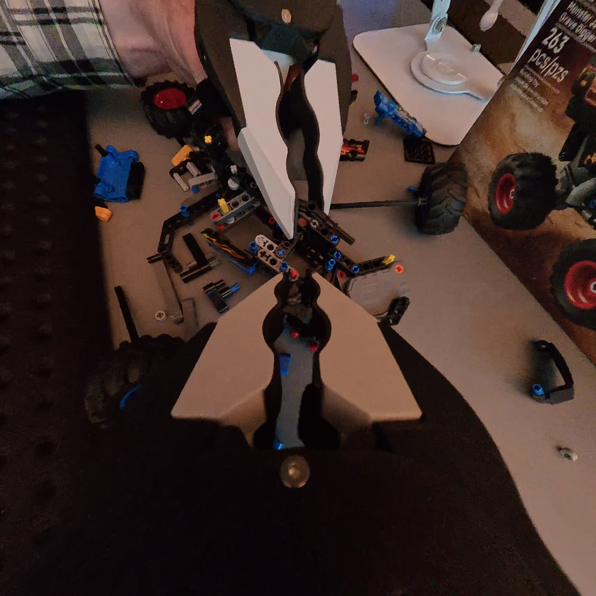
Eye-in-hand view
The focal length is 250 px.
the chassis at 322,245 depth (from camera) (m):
0.165
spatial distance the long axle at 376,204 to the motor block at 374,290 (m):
0.094
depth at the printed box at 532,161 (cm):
17.9
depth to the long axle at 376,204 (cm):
22.3
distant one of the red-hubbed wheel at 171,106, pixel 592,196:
red-hubbed wheel at 171,106
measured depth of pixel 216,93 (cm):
14.7
